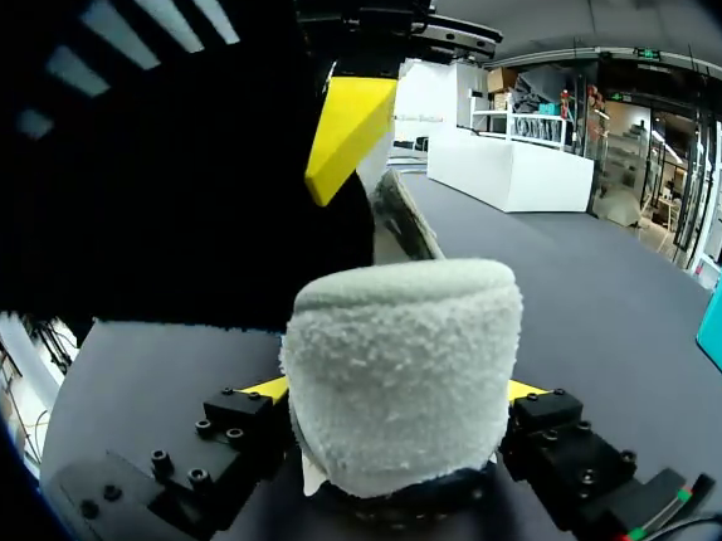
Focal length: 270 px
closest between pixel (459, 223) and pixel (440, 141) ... pixel (459, 223)
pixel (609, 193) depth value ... 112.7 in
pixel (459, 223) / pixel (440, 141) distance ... 14.7 in
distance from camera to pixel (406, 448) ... 1.9 in
